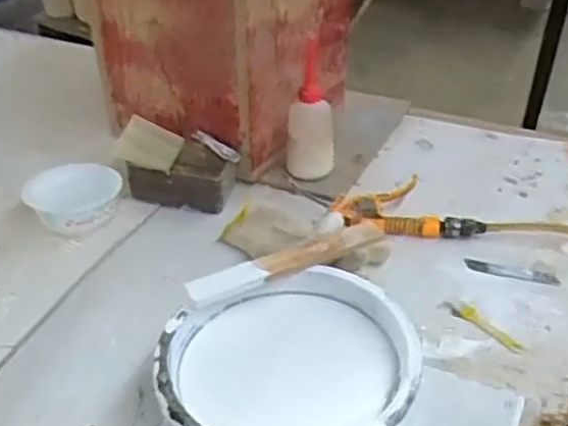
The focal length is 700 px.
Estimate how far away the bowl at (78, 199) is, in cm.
85.1
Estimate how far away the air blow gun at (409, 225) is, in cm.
86.4
